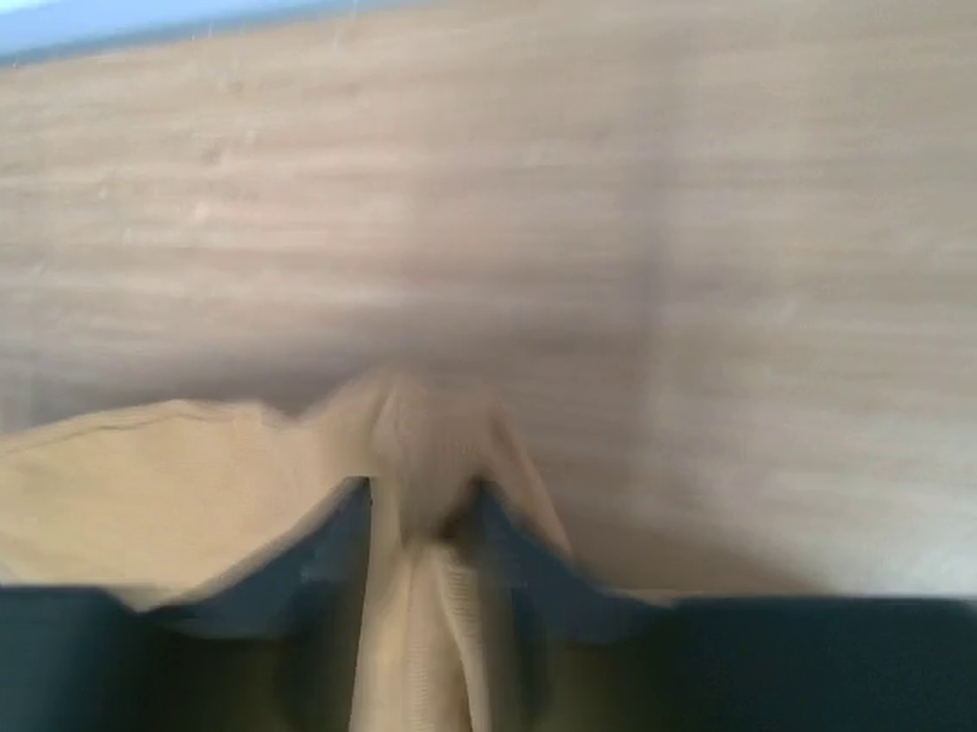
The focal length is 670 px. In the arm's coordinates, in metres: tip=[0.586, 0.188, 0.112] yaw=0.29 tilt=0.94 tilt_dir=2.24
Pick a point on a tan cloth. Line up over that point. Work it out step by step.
Tan cloth: pixel (143, 499)
Spot straight below the gripper: (538, 461)
Gap right in the image ≈ -0.175 m
Gap up in the image ≈ -0.025 m
Image right, in the arm's axes = (cos(yaw), sin(yaw)) = (cos(0.29), sin(0.29)) = (0.958, 0.286)
Image up, in the arm's axes = (-sin(yaw), cos(yaw)) = (-0.286, 0.958)
Move = gap right × image right + gap up × image up = -0.175 × (0.958, 0.286) + (-0.025) × (-0.286, 0.958) = (-0.161, -0.074) m
Target = tip + move = (0.586, 0.188) + (-0.161, -0.074) = (0.425, 0.114) m
Distance to move = √((-0.161)² + (-0.074)²) = 0.177 m
Lined up before the move (within 0.02 m)? 0.177 ≥ 0.02, so no
